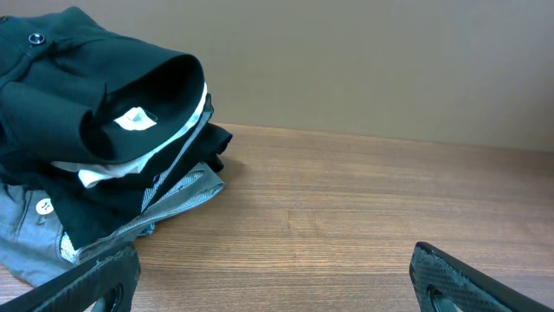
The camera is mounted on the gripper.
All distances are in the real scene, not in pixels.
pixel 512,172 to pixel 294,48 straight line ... 537 mm
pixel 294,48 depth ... 550 mm
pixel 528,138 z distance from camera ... 721 mm
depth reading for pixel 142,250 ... 298 mm
